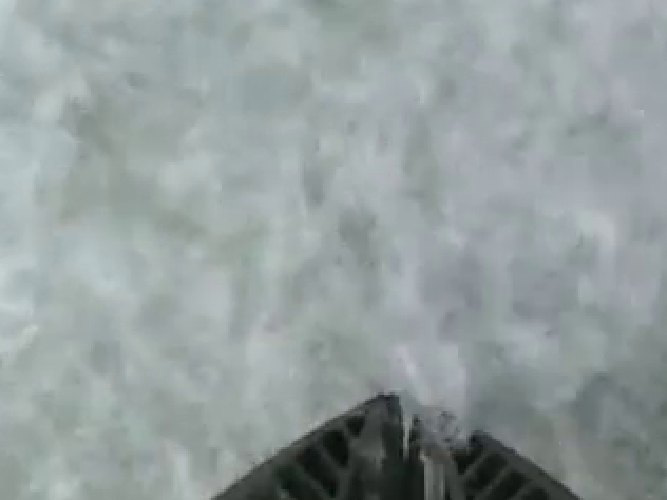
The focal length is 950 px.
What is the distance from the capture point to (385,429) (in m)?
0.122

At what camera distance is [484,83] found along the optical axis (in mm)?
140

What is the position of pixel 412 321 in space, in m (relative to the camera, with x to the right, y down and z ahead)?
(0.011, 0.010, 0.134)

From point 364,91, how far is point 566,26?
0.033 metres

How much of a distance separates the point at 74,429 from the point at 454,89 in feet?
0.229

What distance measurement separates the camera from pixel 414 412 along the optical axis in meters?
0.132

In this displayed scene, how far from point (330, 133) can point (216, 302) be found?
0.029m

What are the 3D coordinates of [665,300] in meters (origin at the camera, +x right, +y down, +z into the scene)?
(0.050, 0.008, 0.138)

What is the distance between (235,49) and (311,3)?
13mm

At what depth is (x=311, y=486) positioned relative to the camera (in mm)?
111

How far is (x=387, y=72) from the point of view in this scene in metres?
0.139

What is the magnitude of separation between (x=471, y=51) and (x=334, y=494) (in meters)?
0.068

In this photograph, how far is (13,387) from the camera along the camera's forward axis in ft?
0.423

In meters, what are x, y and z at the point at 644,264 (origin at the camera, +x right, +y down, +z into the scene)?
(0.047, 0.002, 0.139)

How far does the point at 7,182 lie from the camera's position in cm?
13.3

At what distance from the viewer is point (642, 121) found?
0.466ft

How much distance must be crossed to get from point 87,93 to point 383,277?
1.84 inches

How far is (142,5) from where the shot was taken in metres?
0.138
